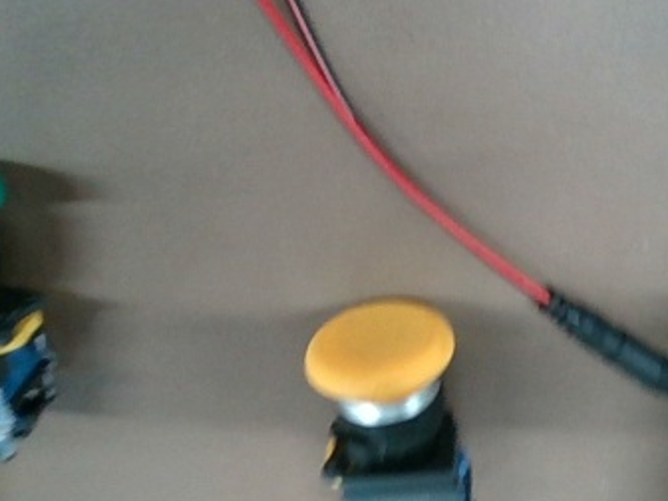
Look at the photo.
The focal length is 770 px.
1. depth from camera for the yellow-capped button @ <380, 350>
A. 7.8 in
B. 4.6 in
A
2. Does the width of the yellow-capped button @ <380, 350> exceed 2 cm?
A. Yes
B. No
A
